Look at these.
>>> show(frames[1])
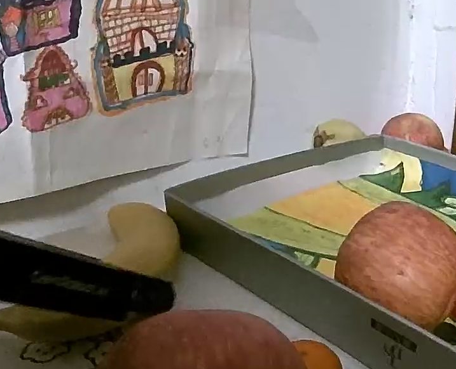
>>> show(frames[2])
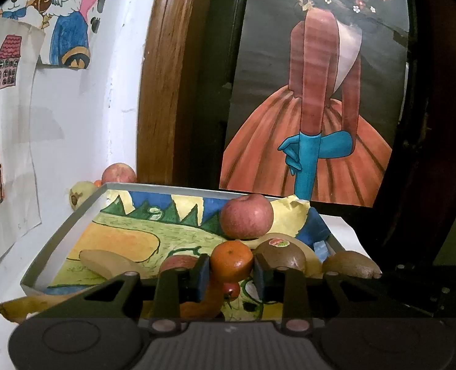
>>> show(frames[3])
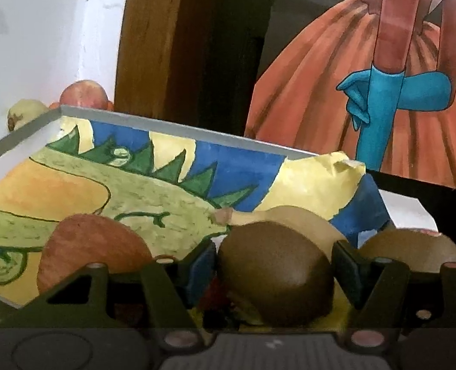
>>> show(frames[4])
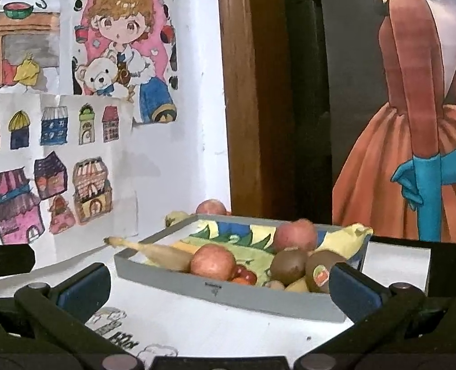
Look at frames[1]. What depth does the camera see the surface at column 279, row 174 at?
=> approx. 37.8cm
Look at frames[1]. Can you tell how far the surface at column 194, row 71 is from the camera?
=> approx. 37.0cm
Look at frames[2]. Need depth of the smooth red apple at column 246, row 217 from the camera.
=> approx. 28.2cm
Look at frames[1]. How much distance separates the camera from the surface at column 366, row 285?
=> approx. 19.1cm
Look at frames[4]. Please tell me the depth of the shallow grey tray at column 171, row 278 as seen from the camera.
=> approx. 44.5cm
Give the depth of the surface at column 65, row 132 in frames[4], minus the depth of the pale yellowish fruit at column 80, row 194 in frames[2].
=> 18.3cm
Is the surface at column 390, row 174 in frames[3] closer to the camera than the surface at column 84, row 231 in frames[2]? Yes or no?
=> no
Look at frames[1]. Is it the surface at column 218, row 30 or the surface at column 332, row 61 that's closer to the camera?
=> the surface at column 218, row 30
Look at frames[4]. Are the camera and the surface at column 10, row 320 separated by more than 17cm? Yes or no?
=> no
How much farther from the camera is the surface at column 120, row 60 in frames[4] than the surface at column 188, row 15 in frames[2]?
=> 22.0cm
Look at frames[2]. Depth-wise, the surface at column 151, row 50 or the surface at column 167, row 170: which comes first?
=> the surface at column 151, row 50
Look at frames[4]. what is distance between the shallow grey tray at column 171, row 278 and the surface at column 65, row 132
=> approx. 27.8cm
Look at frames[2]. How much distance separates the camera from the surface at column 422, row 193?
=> approx. 63.3cm
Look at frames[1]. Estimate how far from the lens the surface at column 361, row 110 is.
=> approx. 49.3cm
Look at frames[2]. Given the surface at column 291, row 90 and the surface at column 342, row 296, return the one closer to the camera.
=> the surface at column 342, row 296
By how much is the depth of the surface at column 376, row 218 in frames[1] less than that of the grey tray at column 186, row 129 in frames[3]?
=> 13.7cm
